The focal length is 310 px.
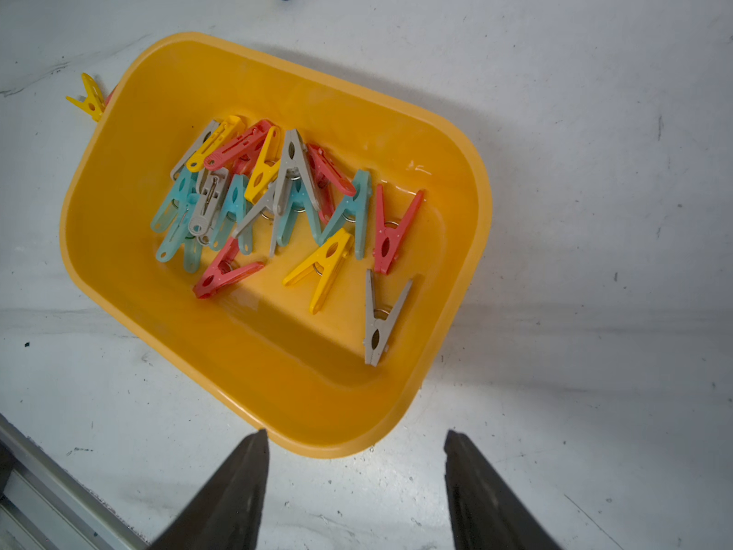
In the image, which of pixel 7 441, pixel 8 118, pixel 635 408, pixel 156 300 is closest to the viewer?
pixel 635 408

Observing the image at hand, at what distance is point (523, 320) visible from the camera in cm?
18.8

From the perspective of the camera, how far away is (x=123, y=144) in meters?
0.217

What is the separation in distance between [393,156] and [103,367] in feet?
0.936

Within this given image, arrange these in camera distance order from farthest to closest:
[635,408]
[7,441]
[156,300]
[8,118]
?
1. [8,118]
2. [7,441]
3. [156,300]
4. [635,408]

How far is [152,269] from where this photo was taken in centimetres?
23.5

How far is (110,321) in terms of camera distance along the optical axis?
25.8 centimetres

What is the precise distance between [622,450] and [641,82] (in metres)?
0.200

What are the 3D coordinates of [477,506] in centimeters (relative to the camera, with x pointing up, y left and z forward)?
(-5.0, -2.6, 7.2)

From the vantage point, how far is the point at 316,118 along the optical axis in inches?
7.86

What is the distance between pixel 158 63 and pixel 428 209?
208 millimetres

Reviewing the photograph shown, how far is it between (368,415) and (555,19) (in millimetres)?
262

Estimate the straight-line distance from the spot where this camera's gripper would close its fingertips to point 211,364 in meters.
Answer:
0.113

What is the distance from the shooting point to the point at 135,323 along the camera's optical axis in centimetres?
17.0

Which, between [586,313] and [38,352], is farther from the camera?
[38,352]

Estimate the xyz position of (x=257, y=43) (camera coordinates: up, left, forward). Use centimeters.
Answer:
(18.3, 9.3, 25.9)

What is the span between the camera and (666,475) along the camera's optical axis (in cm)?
16.5

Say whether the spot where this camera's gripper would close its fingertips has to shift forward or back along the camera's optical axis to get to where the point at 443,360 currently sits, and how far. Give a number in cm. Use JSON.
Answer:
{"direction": "forward", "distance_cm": 10.0}

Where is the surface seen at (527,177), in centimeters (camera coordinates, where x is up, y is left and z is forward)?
(5.8, -10.2, 19.8)

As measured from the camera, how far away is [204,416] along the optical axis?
228 mm

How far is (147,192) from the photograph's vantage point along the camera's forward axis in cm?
24.0

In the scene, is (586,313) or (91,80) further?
(91,80)

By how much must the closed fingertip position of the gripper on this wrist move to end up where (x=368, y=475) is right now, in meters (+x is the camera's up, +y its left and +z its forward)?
(-0.069, -0.003, 0.102)

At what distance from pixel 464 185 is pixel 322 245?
9.8cm

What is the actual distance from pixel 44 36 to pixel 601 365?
57.9 cm

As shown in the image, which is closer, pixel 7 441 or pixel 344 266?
pixel 344 266

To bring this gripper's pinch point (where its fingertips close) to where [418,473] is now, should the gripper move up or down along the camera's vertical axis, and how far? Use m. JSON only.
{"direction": "down", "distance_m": 0.063}
